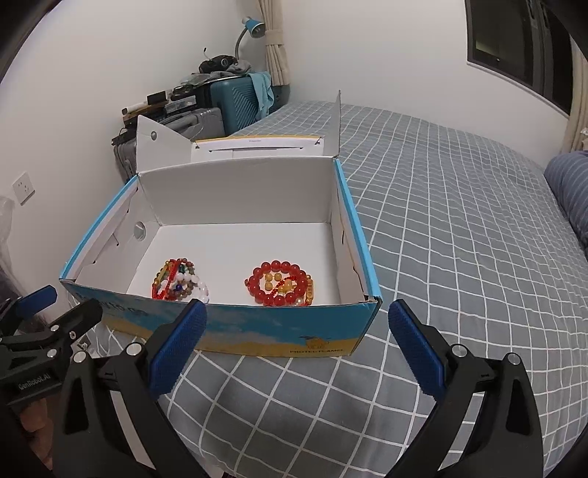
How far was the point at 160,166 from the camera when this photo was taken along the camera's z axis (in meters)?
0.371

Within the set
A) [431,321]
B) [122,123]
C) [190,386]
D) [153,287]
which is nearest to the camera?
[190,386]

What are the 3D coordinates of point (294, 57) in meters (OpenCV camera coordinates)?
(-0.032, -1.020, 0.961)

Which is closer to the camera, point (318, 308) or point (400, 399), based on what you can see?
point (318, 308)

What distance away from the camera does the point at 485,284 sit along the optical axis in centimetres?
25.9

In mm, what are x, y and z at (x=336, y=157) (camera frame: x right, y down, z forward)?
(52, -115, 300)

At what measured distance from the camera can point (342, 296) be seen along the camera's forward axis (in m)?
0.259

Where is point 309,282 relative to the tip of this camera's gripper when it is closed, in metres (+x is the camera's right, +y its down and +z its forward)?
(0.012, 0.017, 0.152)

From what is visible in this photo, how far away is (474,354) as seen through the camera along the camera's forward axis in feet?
0.620

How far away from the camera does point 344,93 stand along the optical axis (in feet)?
3.306

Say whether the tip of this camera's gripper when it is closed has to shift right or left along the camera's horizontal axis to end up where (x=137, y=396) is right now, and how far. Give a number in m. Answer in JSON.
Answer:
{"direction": "left", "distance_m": 0.048}

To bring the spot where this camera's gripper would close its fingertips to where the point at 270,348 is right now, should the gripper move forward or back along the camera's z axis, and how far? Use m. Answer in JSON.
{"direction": "forward", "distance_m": 0.067}

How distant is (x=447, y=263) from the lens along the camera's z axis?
303 millimetres

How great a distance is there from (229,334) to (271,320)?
0.170 feet

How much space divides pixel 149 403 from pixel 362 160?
0.680 meters

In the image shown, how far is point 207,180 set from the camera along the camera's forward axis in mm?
320

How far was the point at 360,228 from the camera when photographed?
191 mm

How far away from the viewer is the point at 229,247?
33.8 centimetres

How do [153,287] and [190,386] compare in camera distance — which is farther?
[153,287]

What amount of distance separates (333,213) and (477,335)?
273 millimetres

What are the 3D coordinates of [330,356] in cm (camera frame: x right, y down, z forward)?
(3.3, 12.5, 21.8)

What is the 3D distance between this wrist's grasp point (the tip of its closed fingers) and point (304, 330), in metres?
0.049

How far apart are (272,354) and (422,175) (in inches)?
23.27

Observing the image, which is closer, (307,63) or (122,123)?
(122,123)

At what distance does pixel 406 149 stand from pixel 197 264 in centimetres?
76.6

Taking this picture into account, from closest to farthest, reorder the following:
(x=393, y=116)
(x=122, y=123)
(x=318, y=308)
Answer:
1. (x=318, y=308)
2. (x=122, y=123)
3. (x=393, y=116)

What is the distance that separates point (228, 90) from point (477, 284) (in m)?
1.057
